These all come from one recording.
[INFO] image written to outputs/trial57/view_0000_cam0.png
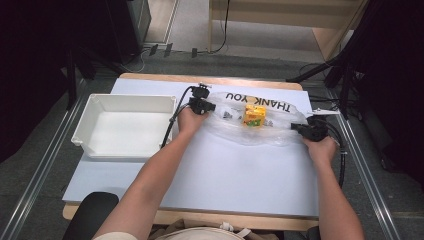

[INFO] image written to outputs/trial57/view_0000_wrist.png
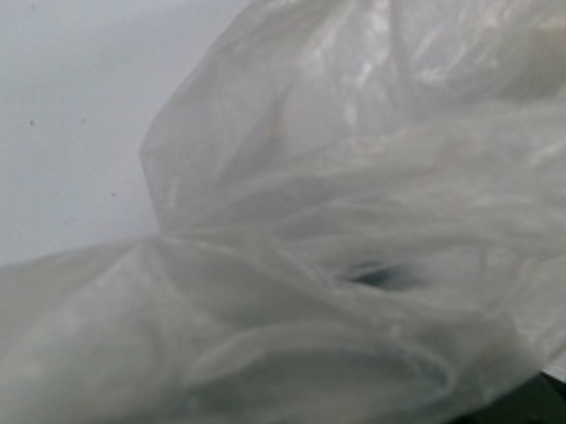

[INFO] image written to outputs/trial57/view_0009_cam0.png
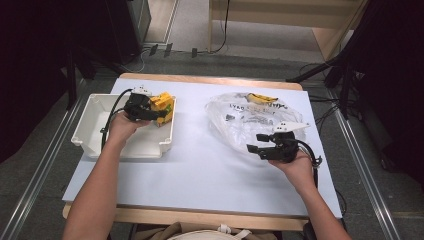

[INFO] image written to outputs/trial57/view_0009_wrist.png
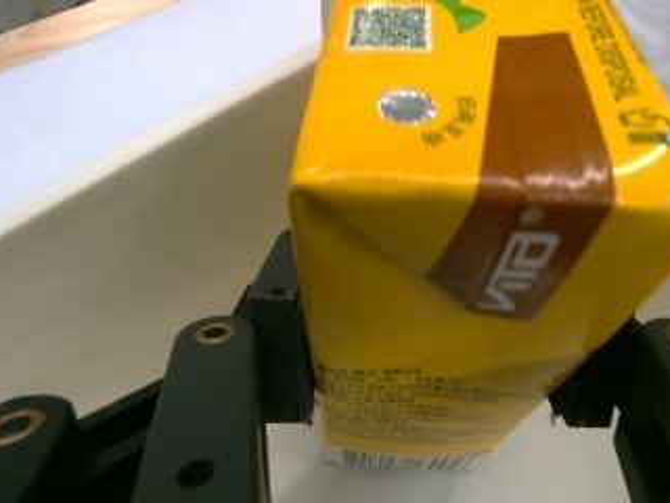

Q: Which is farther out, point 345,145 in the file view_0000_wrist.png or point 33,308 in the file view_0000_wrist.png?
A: point 345,145 in the file view_0000_wrist.png
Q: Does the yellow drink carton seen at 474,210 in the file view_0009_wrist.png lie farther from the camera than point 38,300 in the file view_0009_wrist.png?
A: no
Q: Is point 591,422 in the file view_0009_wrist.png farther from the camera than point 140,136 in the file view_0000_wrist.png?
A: no
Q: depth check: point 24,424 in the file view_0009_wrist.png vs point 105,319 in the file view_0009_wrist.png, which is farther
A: point 105,319 in the file view_0009_wrist.png
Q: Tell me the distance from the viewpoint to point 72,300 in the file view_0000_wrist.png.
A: ~0.080 metres
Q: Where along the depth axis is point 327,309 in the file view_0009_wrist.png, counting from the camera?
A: ~0.059 metres
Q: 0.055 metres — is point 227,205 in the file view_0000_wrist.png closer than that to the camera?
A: no
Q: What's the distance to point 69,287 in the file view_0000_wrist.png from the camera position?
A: ~0.081 metres
